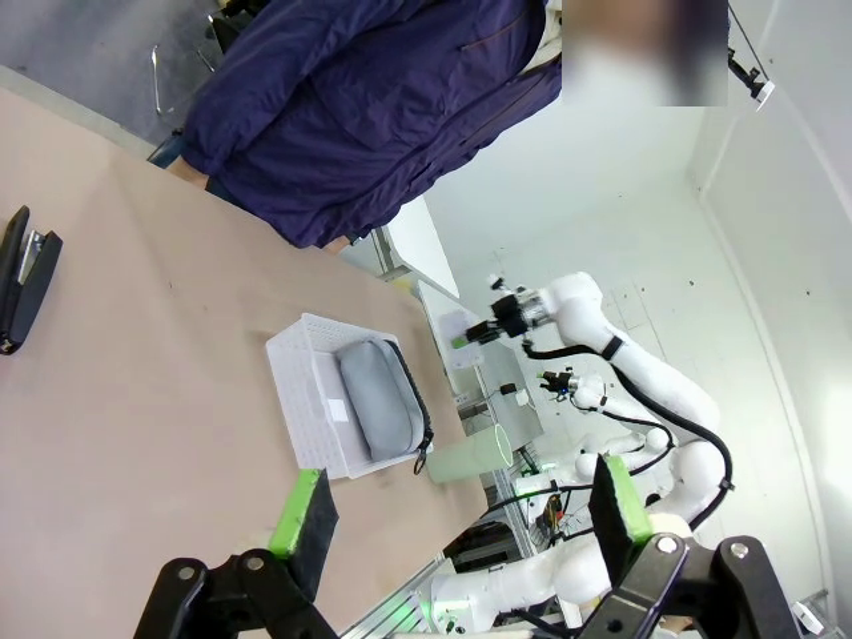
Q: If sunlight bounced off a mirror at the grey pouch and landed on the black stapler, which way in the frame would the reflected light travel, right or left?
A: left
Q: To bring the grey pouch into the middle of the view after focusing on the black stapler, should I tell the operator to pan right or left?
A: right
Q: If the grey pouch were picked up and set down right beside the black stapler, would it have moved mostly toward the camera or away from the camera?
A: toward the camera
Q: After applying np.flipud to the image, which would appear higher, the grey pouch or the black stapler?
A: the grey pouch
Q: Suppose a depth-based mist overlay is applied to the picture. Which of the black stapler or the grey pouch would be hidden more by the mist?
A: the grey pouch
